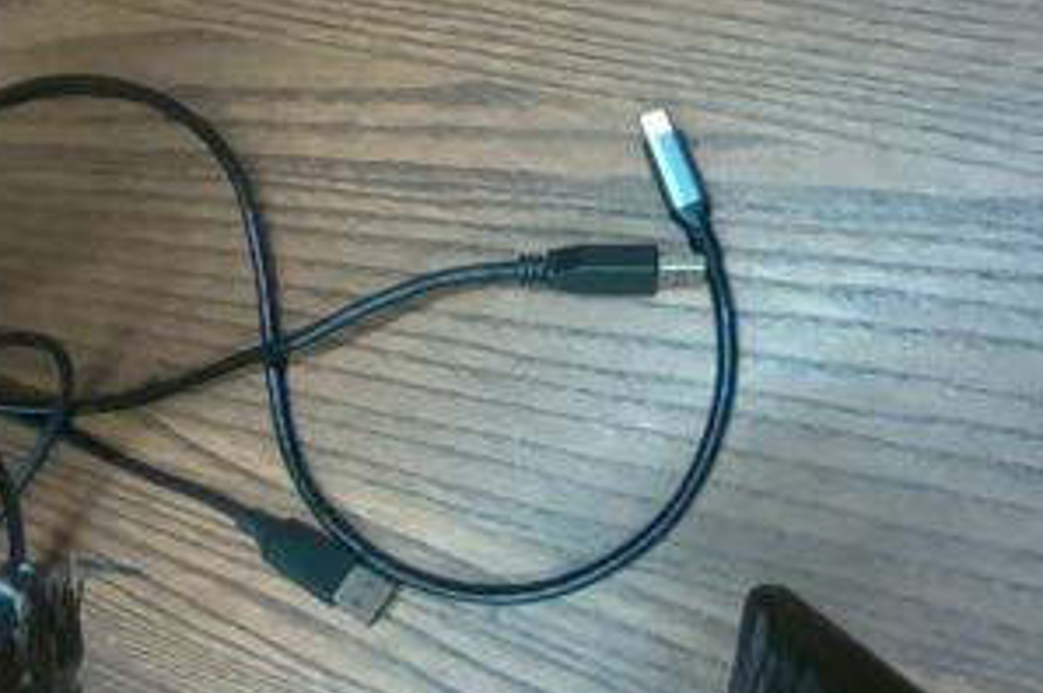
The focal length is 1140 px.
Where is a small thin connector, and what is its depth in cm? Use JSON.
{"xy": [306, 558], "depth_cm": 32.0}
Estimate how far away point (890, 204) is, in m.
0.289
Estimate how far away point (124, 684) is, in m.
0.333
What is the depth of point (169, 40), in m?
0.369
